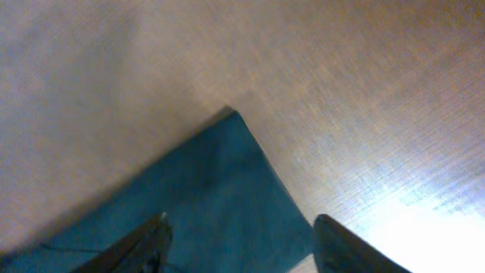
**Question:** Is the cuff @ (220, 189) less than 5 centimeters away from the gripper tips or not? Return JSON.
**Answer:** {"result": false}

